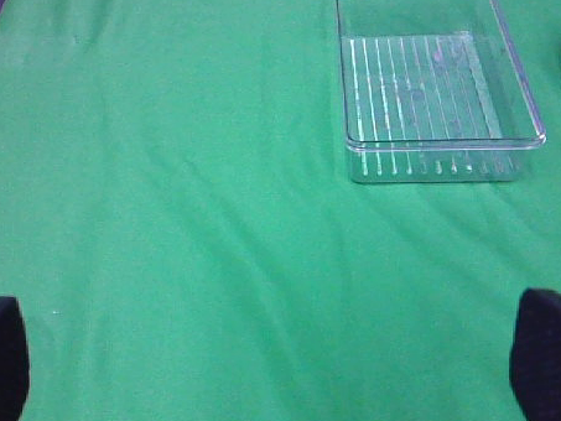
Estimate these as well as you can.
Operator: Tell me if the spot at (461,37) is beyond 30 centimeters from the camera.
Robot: Yes
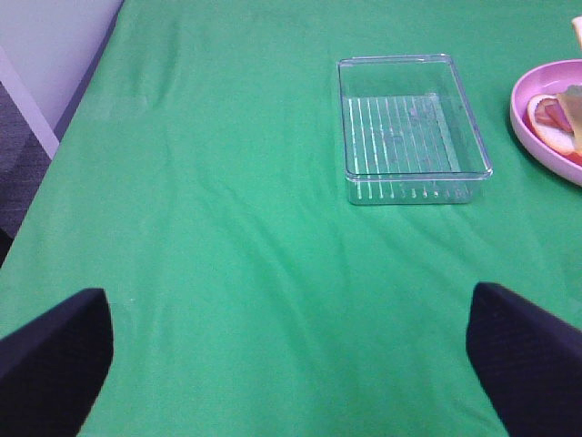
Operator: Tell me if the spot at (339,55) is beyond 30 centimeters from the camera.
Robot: Yes
